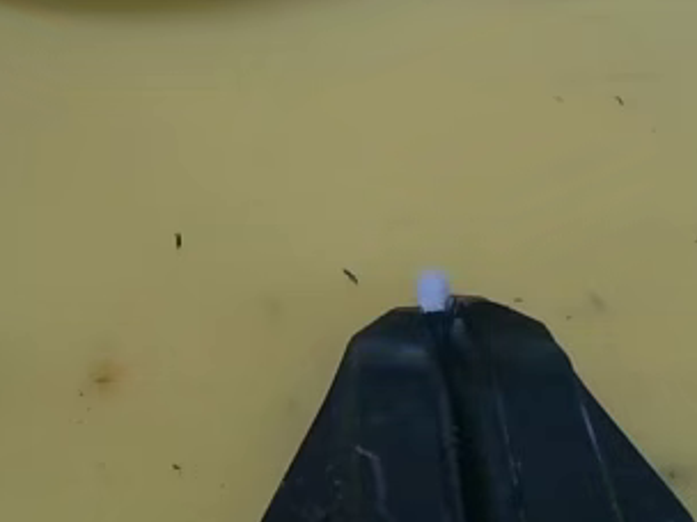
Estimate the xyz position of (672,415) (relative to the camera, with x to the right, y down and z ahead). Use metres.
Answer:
(0.037, 0.017, 0.102)

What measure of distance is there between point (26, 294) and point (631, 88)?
0.311 feet

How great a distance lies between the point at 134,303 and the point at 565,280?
2.12 inches

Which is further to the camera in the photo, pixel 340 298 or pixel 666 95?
pixel 666 95

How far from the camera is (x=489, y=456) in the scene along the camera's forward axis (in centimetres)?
7.1

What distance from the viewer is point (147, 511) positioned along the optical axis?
0.301 feet

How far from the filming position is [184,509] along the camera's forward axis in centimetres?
9.2

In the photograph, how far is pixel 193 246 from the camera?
115 millimetres

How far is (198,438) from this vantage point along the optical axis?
9.8cm

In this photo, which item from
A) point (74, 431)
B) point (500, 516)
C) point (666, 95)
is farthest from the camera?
point (666, 95)

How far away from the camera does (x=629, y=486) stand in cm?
7.0

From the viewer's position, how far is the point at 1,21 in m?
0.15

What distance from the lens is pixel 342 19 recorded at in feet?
0.50

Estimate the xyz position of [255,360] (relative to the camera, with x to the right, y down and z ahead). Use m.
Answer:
(-0.011, 0.011, 0.104)

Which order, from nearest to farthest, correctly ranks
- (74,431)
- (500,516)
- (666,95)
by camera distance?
(500,516) → (74,431) → (666,95)

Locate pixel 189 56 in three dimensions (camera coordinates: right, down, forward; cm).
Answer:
(-2.6, -3.3, 14.4)

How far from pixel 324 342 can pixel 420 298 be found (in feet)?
0.04

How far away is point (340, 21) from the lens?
151 mm

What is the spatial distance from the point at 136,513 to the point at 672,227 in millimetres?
78

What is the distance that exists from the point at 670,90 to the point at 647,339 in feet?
0.17

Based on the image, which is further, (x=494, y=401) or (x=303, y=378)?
(x=303, y=378)

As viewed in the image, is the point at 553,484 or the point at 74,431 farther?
the point at 74,431

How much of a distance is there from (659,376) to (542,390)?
34mm
